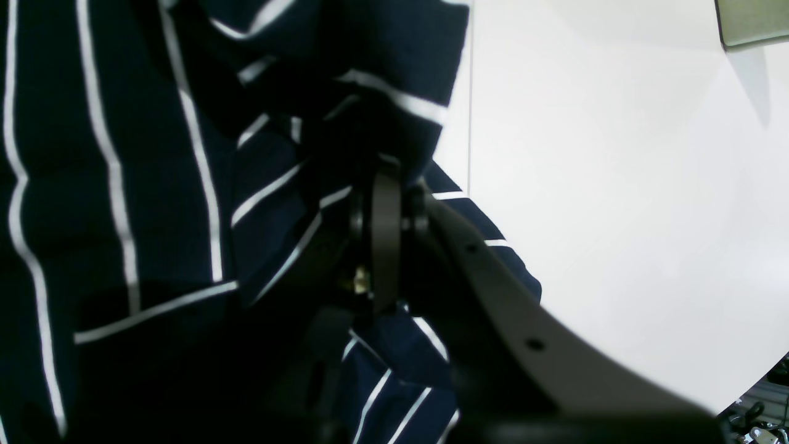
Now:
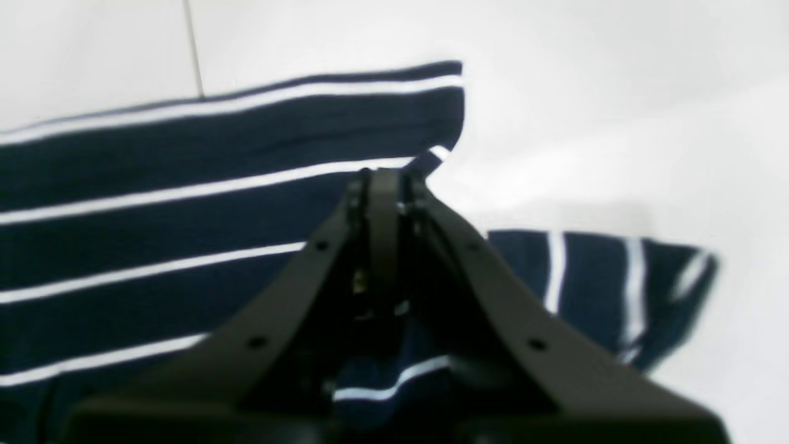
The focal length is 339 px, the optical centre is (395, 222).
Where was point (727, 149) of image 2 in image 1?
[661, 71]
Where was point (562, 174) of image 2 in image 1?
[612, 55]
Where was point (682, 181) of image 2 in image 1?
[648, 80]
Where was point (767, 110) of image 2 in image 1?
[673, 59]
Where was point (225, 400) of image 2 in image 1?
on the gripper
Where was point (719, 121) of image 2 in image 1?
[660, 56]
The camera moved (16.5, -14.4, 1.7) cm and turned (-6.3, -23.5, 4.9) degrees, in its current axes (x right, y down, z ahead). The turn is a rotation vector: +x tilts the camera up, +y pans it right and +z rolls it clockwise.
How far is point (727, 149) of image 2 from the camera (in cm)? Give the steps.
Same point in image 1: (661, 71)
Lens distortion: small
Without the rotation = (661, 71) rotated by (6.3, 23.5, -4.9) degrees = (1043, -152)
Parallax in x = 1043 - 727 = 316 px
Pixels from centre = 1043 - 395 = 648 px
Depth = (focal length * move right - pixels from centre * move ahead) / parallax = (339 * 16.5 - 648 * 1.7) / 316 = (5593.5 - 1101.6) / 316 = 4491.9 / 316 = 14.2 cm
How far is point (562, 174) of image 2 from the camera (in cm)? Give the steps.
Same point in image 1: (612, 55)
Lens distortion: small
Without the rotation = (612, 55) rotated by (6.3, 23.5, -4.9) degrees = (910, -140)
Parallax in x = 910 - 562 = 348 px
Pixels from centre = 910 - 395 = 515 px
Depth = (focal length * move right - pixels from centre * move ahead) / parallax = (339 * 16.5 - 515 * 1.7) / 348 = (5593.5 - 875.5) / 348 = 4718 / 348 = 13.6 cm
